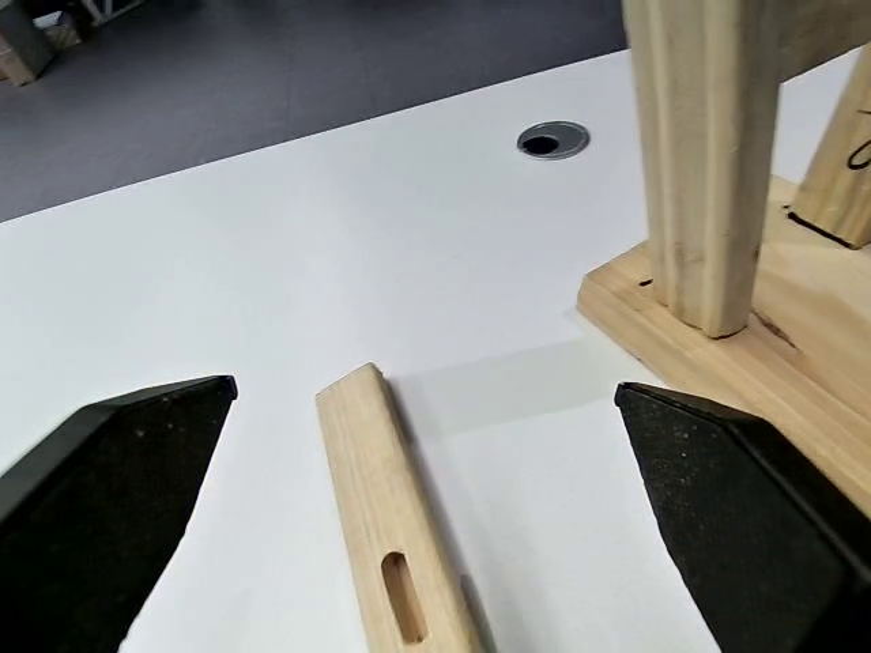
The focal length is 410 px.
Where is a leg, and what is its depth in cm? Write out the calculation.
Location: (387, 544)
Opposite edges: (345, 537), (430, 507)
Apparent size = √((430 - 345)² + (537 - 507)²) = 90 px
True size ≈ 3.6 cm
Depth = focal length × true size / apparent size = 410 × 3.6 / 90 = 16.4 cm
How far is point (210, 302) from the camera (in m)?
0.288
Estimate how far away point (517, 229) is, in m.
0.278
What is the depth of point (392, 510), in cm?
16.7
